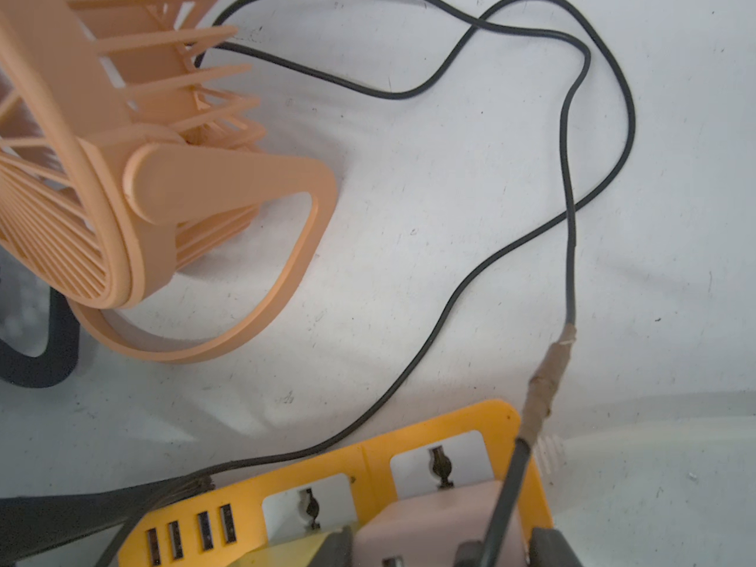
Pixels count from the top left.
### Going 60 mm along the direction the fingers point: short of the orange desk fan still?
nope

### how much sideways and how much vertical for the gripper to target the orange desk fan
82 mm left, 76 mm up

